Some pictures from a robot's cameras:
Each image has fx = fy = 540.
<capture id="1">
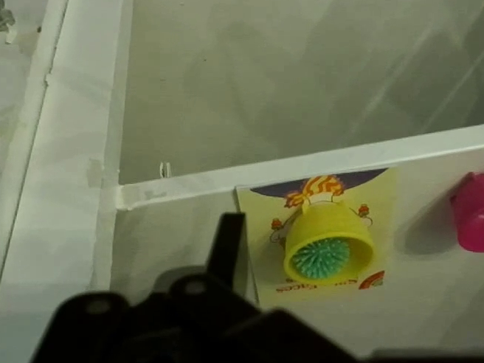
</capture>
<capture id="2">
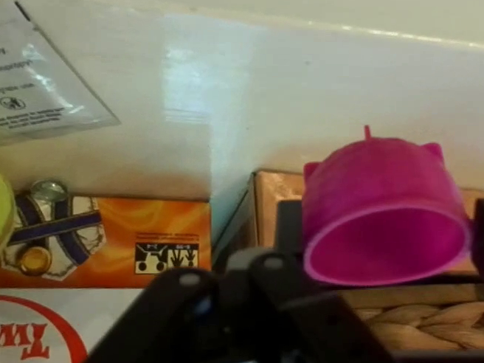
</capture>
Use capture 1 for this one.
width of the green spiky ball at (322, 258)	3.7 centimetres
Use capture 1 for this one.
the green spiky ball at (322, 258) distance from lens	34.0 centimetres
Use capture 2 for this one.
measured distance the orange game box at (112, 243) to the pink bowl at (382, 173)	18.5 centimetres
